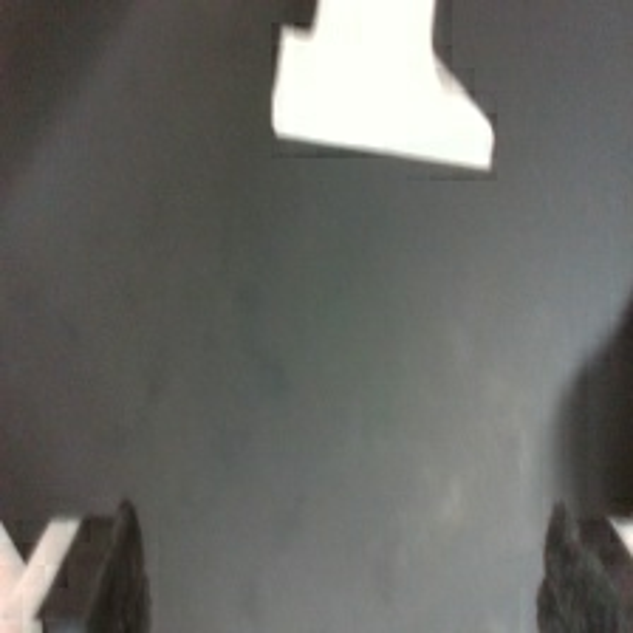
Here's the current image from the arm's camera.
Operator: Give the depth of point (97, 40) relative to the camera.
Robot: It's 16.1 cm away.
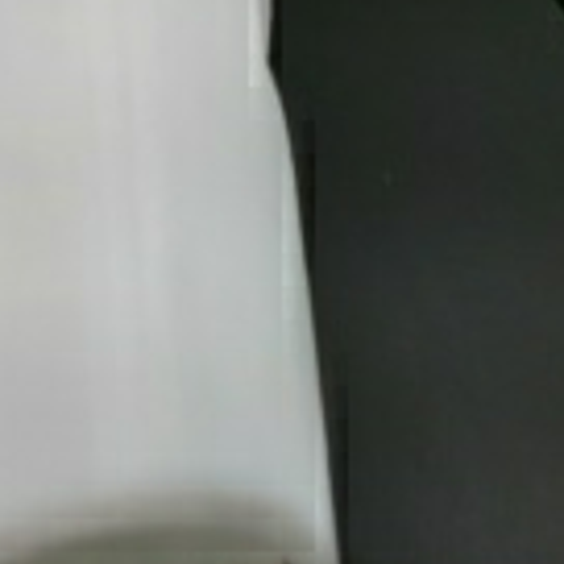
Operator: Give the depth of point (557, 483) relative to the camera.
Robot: It's 22.9 cm away.
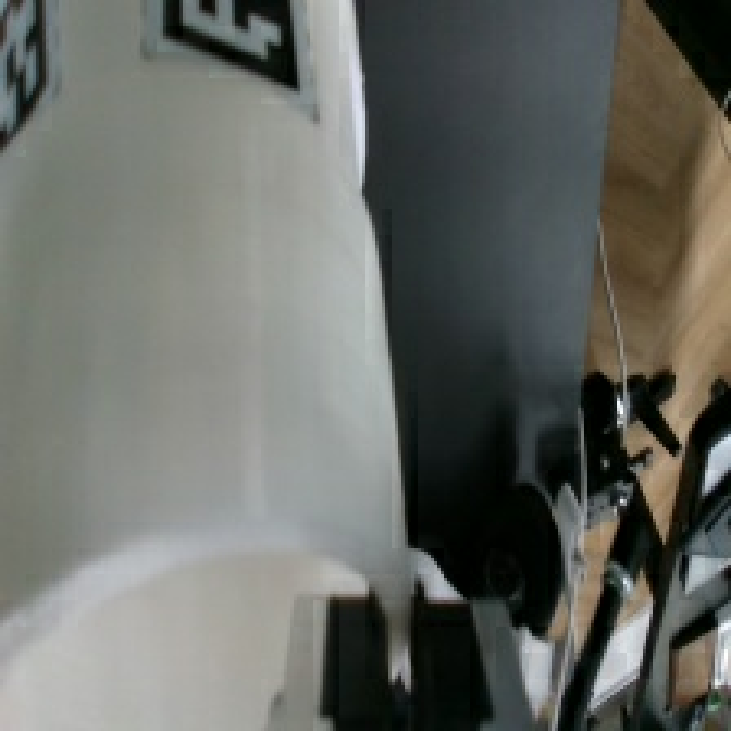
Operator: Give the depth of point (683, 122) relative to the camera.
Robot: It's 161.2 cm away.
